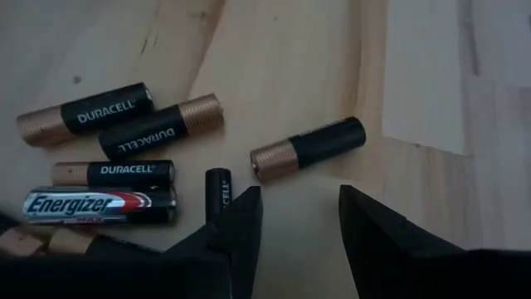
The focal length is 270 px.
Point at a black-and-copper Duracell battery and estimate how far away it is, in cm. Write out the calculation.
Location: (48, 125)
Opposite edges: (80, 99), (89, 131)
Size in the image = sqrt((89 - 80)**2 + (131 - 99)**2) = 33 px
Actual size ~ 1.3 cm
Distance = focal length * actual size / size in the image = 270 * 1.3 / 33 = 10.6 cm
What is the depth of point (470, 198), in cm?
11.9
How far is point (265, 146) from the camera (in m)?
0.113
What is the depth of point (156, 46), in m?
0.137
